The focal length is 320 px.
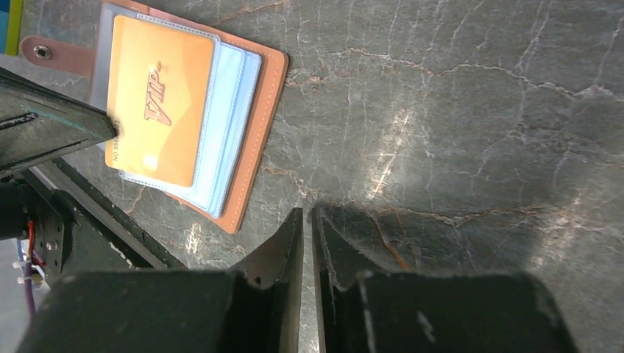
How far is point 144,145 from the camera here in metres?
0.183

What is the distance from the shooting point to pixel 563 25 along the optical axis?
98mm

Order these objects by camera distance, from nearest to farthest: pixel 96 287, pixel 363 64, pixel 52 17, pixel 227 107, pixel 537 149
pixel 96 287, pixel 537 149, pixel 363 64, pixel 227 107, pixel 52 17

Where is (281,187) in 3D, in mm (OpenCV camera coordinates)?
(-15, 5, 165)

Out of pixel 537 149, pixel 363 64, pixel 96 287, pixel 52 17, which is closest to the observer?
pixel 96 287

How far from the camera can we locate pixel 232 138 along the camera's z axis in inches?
6.76

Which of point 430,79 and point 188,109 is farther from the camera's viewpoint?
point 188,109

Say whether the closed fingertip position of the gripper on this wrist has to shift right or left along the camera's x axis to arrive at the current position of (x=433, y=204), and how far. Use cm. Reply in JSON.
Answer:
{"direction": "right", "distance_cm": 4.9}

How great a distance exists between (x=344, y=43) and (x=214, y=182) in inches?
4.02

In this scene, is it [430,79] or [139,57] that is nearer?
[430,79]

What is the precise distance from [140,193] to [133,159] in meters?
0.066

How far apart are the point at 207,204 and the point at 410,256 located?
0.117m

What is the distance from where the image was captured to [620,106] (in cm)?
9.3

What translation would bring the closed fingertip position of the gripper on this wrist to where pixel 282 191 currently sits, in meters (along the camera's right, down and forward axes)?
(-0.013, -0.010, 0.016)

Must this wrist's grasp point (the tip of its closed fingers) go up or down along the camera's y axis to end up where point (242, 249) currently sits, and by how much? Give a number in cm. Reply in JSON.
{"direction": "down", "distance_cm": 2.5}

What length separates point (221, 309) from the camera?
0.031m

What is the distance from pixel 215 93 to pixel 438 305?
0.163m

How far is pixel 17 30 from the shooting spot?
1.173 ft

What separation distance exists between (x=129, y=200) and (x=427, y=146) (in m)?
0.232

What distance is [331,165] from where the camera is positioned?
14.8cm

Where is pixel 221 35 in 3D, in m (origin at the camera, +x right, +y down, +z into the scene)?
(-0.049, -0.078, 0.174)

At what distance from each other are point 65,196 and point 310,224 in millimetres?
297

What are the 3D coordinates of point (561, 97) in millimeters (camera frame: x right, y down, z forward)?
(80, -26, 100)

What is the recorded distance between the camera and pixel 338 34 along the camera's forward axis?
14.1 centimetres

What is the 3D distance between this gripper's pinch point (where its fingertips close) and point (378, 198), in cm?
3.4

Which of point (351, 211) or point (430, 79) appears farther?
point (351, 211)

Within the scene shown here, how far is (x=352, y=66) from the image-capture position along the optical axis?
0.453ft
